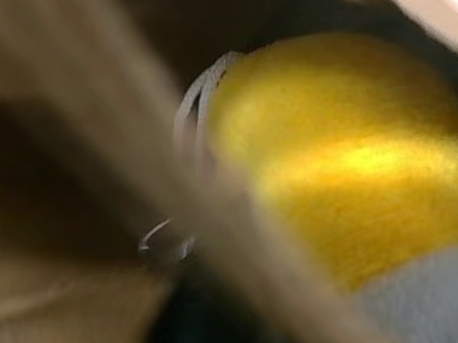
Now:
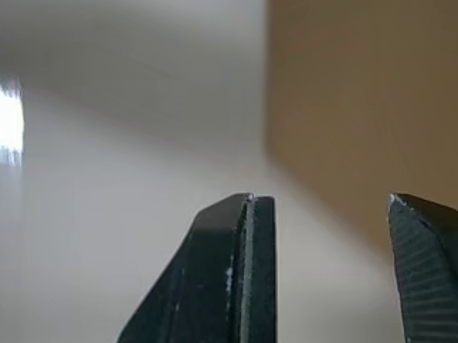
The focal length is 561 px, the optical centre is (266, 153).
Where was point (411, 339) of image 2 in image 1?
on the gripper
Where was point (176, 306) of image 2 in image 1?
on the gripper
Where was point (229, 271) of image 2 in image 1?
on the gripper
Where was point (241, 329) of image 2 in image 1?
on the gripper
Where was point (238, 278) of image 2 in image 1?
on the gripper
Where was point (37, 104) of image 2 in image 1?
out of view
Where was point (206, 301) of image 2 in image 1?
on the gripper
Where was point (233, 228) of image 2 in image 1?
on the gripper
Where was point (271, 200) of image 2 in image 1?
on the gripper
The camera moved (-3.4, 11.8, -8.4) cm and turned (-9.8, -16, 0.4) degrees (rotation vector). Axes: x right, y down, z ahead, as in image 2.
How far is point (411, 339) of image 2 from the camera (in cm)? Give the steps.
Same point in image 1: it moves with the camera, so can't triangulate
Depth ≈ 8.4 cm
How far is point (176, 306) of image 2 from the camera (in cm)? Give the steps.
Same point in image 1: it moves with the camera, so can't triangulate
Depth ≈ 6.5 cm
